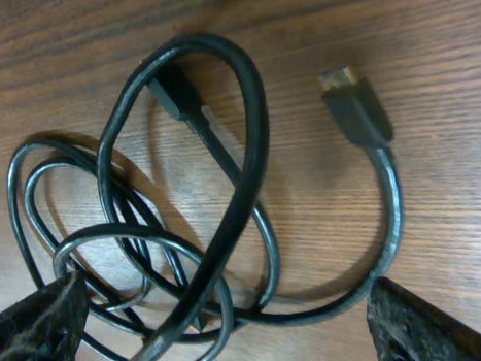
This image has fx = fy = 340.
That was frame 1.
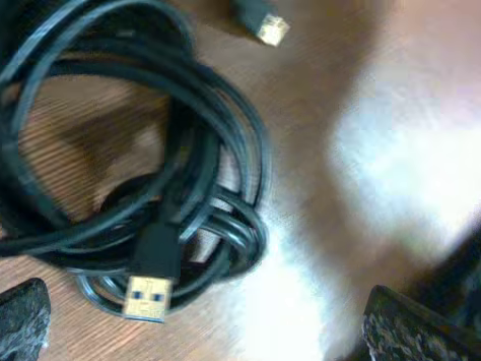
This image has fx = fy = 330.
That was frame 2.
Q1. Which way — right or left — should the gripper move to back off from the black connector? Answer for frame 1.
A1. left

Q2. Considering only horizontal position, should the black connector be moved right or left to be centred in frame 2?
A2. right

